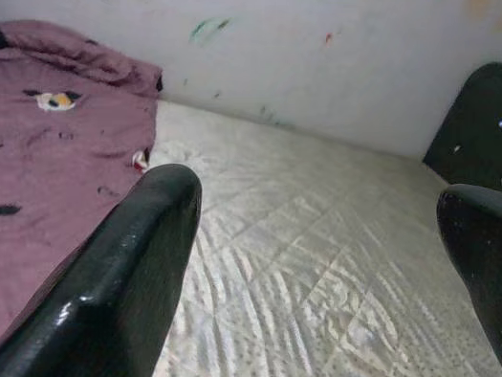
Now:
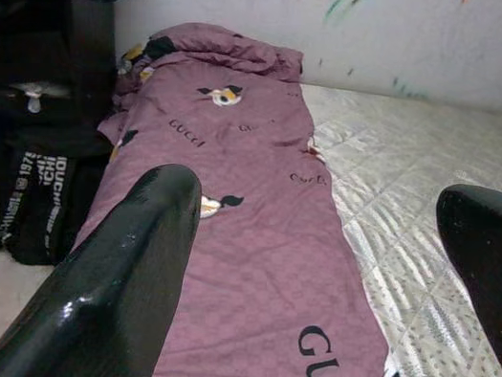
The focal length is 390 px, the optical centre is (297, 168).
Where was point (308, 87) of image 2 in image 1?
[169, 105]
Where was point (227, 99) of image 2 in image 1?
[57, 104]
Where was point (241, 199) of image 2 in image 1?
[19, 209]
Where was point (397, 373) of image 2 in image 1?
out of view
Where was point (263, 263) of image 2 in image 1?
[9, 279]
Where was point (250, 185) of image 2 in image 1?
[41, 195]
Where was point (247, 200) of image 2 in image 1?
[27, 210]
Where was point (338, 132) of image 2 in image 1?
[183, 151]
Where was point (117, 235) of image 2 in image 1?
on the gripper
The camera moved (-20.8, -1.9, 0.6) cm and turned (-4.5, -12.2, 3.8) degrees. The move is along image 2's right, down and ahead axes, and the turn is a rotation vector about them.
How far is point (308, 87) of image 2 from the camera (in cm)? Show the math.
In image 1: (169, 105)
Lens distortion: small
Without the rotation = (169, 105) rotated by (4.5, 12.2, -3.8) degrees = (250, 82)
Shift in x = 250 - 308 = -58 px
Pixels from centre = 250 - 297 = -47 px
Depth = (focal length * move right - pixels from centre * move ahead) / shift = (390 * (-20.8) - (-47) * 0.6) / (-58) = (-8112 - (-28.2)) / (-58) = -8083.8 / (-58) = 139.4 cm
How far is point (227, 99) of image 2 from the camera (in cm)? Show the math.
In image 1: (57, 104)
Lens distortion: small
Without the rotation = (57, 104) rotated by (4.5, 12.2, -3.8) degrees = (153, 92)
Shift in x = 153 - 227 = -74 px
Pixels from centre = 153 - 297 = -144 px
Depth = (focal length * move right - pixels from centre * move ahead) / shift = (390 * (-20.8) - (-144) * 0.6) / (-74) = (-8112 - (-86.4)) / (-74) = -8025.6 / (-74) = 108.5 cm
